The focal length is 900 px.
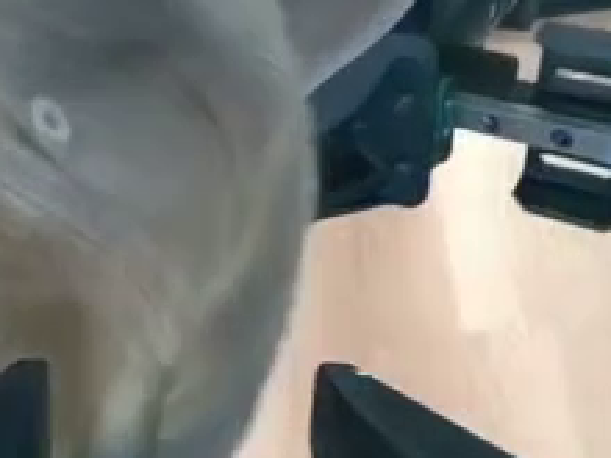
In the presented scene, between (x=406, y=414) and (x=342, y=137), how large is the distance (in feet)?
0.610

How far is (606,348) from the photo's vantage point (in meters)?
0.497

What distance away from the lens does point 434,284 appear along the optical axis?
1.742 ft

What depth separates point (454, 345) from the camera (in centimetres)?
50.6

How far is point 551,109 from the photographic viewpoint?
268mm

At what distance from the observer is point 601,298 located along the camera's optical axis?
0.515 meters

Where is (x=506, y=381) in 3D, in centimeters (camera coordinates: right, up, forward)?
(9.9, -7.8, 48.9)

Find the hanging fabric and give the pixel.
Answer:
(134,190)

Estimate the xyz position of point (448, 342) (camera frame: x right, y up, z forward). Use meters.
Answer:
(0.073, -0.061, 0.507)

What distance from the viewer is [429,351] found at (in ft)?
1.656

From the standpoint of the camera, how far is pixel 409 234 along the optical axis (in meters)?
0.554

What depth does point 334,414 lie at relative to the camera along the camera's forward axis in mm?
106
